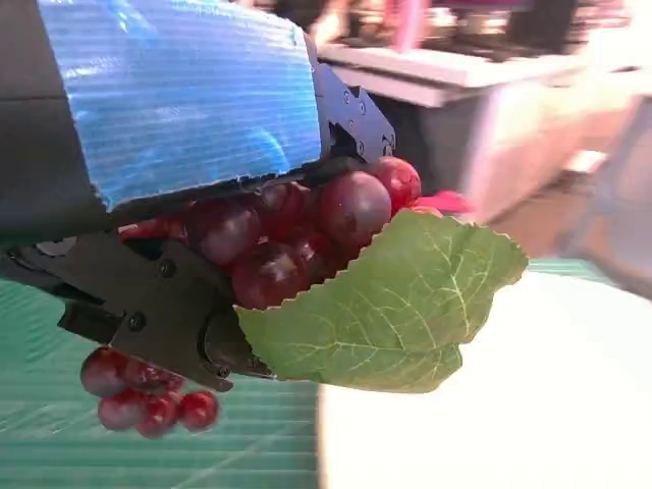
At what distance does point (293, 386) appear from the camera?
279mm

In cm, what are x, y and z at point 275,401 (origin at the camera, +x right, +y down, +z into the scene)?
(-3.3, 10.4, 26.7)

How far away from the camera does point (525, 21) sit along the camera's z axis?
1799 mm

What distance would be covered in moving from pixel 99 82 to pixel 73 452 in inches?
9.97

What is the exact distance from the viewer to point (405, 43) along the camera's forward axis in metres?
1.54

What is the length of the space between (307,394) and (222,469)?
2.80 inches

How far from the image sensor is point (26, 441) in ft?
0.76

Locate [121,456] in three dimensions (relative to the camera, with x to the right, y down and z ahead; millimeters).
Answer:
(-117, 121, 228)

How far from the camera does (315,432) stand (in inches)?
9.88

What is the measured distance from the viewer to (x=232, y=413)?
0.844ft

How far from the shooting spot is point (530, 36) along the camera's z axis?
1817 mm

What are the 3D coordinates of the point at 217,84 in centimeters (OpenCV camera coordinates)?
(-1.7, -2.6, 6.2)

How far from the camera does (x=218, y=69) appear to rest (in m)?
0.06

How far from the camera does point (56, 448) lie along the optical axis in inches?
9.06

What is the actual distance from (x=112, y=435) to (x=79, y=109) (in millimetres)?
248

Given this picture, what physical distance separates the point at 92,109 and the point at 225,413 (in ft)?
0.80
